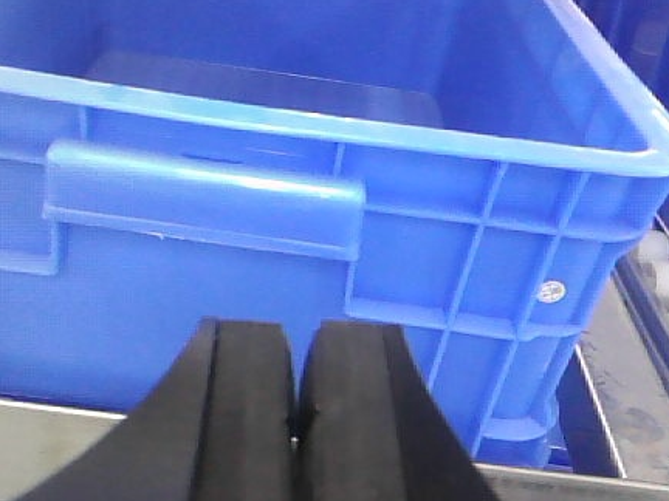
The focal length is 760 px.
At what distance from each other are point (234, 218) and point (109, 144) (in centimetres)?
4.8

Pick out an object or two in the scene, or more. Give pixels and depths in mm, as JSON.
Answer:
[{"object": "deep blue plastic crate", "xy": [236, 180], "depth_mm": 247}]

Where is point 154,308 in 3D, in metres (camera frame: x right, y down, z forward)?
(-0.069, 0.022, 0.291)

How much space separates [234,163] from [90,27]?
0.415 meters

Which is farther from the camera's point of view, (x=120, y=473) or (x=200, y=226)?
(x=200, y=226)

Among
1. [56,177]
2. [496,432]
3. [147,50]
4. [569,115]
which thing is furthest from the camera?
[147,50]

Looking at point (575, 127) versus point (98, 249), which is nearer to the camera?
point (98, 249)

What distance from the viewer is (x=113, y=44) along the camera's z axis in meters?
0.641

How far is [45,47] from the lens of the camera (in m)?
0.501

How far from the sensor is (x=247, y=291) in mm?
284

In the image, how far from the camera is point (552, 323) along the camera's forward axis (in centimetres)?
30.1

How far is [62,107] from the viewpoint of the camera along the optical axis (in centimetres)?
24.0

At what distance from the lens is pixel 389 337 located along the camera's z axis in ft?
0.398

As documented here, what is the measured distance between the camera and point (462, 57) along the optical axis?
1.903 feet

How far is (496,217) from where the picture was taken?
0.877ft

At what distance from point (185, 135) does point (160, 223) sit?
3.1 centimetres

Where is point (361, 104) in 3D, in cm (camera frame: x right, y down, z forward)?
(2.3, -12.2, 63.4)

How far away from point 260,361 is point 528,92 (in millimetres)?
337
